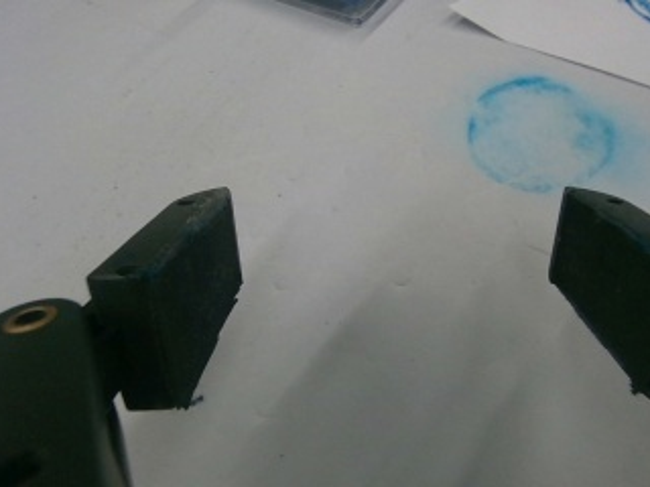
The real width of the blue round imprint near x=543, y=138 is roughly 4.6 centimetres.
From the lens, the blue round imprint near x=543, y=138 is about 14.3 centimetres away.
